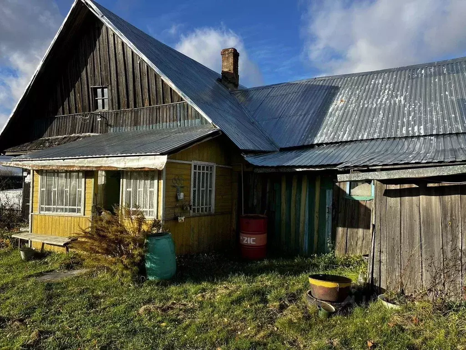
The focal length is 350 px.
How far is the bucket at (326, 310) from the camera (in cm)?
507.4
